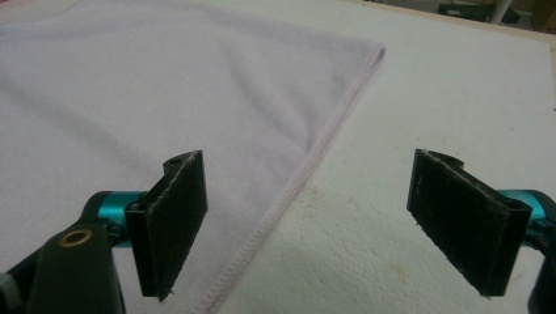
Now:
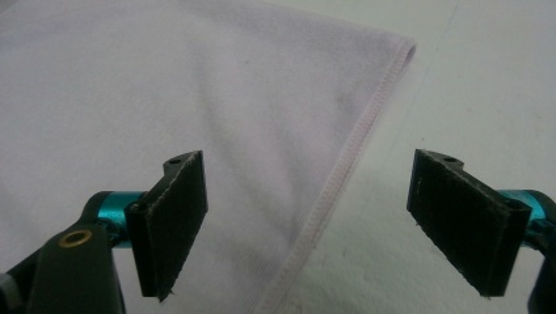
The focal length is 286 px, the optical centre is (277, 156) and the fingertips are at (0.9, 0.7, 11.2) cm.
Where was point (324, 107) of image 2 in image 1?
[325, 82]
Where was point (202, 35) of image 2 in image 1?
[229, 38]
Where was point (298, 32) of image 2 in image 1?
[302, 38]
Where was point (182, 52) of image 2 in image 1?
[214, 48]
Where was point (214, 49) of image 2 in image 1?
[239, 47]
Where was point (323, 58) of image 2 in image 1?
[321, 54]
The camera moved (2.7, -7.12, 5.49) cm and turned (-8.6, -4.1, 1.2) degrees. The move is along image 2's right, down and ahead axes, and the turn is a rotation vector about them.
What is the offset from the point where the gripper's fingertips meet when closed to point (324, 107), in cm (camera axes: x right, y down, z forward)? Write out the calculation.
In image 1: (325, 82)
Lens distortion: small
With the camera's turn undone = (325, 82) rotated by (8.6, 4.1, -1.2) degrees = (347, 31)
Shift in y = 31 − 107 = -76 px
Pixels from centre = 31 − 156 = -125 px
Depth = (focal length × move down − pixels from centre × move ahead) ÷ shift = (286 × (-7.12) − (-125) × 5.49) ÷ (-76) = (-2036.32 − (-686.25)) ÷ (-76) = -1350.07 ÷ (-76) = 17.8 cm
Right of the camera = (x − centre x) × depth ÷ focal length = (324 − 277) × 17.8 ÷ 286 = 2.9 cm
Down from the camera = (y − centre y) × depth ÷ focal length = (107 − 156) × 17.8 ÷ 286 = -3.0 cm
Offset = (right, down, depth) − fingertips = (2.9, -3.0, 17.8) − (0.9, 0.7, 11.2) = (2.0, -3.7, 6.6) cm
Between the fingers? no
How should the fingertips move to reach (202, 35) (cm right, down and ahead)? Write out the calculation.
In image 1: (229, 38)
Lens distortion: small
With the camera's turn undone = (229, 38) rotated by (8.6, 4.1, -1.2) degrees = (244, -14)
Shift in y = -14 − 35 = -49 px
Pixels from centre = -14 − 156 = -170 px
Depth = (focal length × move down − pixels from centre × move ahead) ÷ shift = (286 × (-7.12) − (-170) × 5.49) ÷ (-49) = (-2036.32 − (-933.3)) ÷ (-49) = -1103.02 ÷ (-49) = 22.5 cm
Right of the camera = (x − centre x) × depth ÷ focal length = (202 − 277) × 22.5 ÷ 286 = -5.9 cm
Down from the camera = (y − centre y) × depth ÷ focal length = (35 − 156) × 22.5 ÷ 286 = -9.5 cm
Offset = (right, down, depth) − fingertips = (-5.9, -9.5, 22.5) − (0.9, 0.7, 11.2) = (-6.8, -10.2, 11.3) cm
Between the fingers? no
